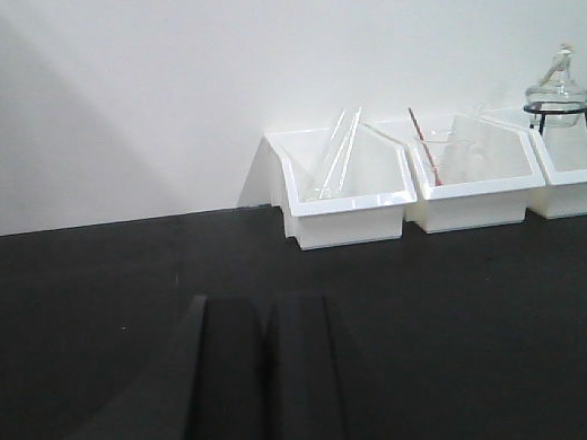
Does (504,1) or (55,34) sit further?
(504,1)

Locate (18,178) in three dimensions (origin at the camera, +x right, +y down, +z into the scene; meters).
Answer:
(-0.407, -0.061, 0.810)

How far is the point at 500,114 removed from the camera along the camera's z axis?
2.956ft

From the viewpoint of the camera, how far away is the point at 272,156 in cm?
79.9

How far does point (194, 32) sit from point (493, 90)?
47.8 cm

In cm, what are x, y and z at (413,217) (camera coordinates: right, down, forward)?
(15.8, -0.4, 74.8)

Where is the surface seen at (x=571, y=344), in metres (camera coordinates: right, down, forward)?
(0.226, 0.101, 0.477)

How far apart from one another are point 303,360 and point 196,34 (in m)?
0.77

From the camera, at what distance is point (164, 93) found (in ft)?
2.66

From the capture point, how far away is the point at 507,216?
2.402 feet

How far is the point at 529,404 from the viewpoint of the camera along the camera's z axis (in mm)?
411

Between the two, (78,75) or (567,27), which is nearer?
(78,75)

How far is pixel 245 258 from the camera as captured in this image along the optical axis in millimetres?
686

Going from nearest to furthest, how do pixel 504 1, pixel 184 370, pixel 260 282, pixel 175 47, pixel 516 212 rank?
pixel 184 370 → pixel 260 282 → pixel 516 212 → pixel 175 47 → pixel 504 1

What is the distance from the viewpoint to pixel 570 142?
0.80 m

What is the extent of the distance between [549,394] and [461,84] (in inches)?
23.04

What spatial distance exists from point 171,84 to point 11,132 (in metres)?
0.24

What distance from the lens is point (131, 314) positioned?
0.57 metres

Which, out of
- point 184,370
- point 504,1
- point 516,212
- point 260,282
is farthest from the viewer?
point 504,1

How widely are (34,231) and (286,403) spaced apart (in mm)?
852

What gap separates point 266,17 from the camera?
2.629 feet

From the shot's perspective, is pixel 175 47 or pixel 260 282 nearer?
pixel 260 282
